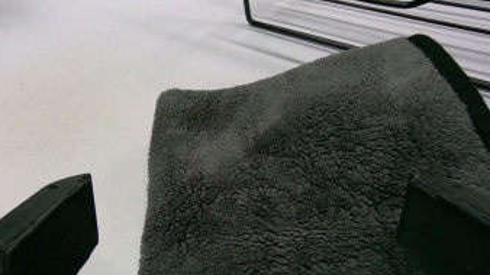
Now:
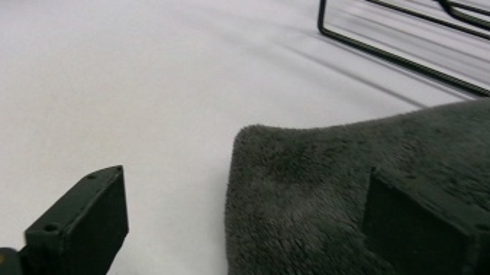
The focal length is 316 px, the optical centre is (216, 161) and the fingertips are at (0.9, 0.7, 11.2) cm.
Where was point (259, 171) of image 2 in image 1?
[173, 122]
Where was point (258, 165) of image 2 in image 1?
[172, 118]
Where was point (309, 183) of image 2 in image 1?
[215, 129]
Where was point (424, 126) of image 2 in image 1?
[301, 75]
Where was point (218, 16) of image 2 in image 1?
[167, 21]
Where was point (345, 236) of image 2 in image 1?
[236, 162]
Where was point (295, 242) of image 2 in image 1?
[196, 169]
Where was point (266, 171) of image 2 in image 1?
[178, 122]
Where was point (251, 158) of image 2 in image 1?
[166, 113]
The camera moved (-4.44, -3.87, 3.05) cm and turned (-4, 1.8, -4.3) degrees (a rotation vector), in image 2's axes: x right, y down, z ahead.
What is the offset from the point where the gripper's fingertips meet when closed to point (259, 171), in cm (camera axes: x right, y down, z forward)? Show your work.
Same point in image 1: (173, 122)
Lens distortion: small
Corrected for the turn = (173, 122) rotated by (4, -1.8, 4.3) degrees = (166, 96)
Shift in x = 166 - 259 = -93 px
Pixels from centre = 166 - 216 = -50 px
Depth = (focal length · move right - pixels from centre · move ahead) / shift = (316 · (-4.44) - (-50) · 3.05) / (-93) = (-1403.04 - (-152.5)) / (-93) = -1250.54 / (-93) = 13.4 cm
Right of the camera = (x - centre x) · depth / focal length = (259 - 216) · 13.4 / 316 = 1.8 cm
Down from the camera = (y - centre y) · depth / focal length = (171 - 161) · 13.4 / 316 = 0.4 cm
Offset = (right, down, depth) - fingertips = (1.8, 0.4, 13.4) - (0.9, 0.7, 11.2) = (0.9, -0.3, 2.2) cm
Between the fingers? no
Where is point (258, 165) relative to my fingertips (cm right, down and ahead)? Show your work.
Same point in image 1: (172, 118)
Lens distortion: small
Corrected for the turn = (172, 118) rotated by (4, -1.8, 4.3) degrees = (165, 91)
Shift in x = 165 - 258 = -93 px
Pixels from centre = 165 - 216 = -51 px
Depth = (focal length · move right - pixels from centre · move ahead) / shift = (316 · (-4.44) - (-51) · 3.05) / (-93) = (-1403.04 - (-155.55)) / (-93) = -1247.49 / (-93) = 13.4 cm
Right of the camera = (x - centre x) · depth / focal length = (258 - 216) · 13.4 / 316 = 1.8 cm
Down from the camera = (y - centre y) · depth / focal length = (165 - 161) · 13.4 / 316 = 0.2 cm
Offset = (right, down, depth) - fingertips = (1.8, 0.2, 13.4) - (0.9, 0.7, 11.2) = (0.9, -0.5, 2.2) cm
Between the fingers? no
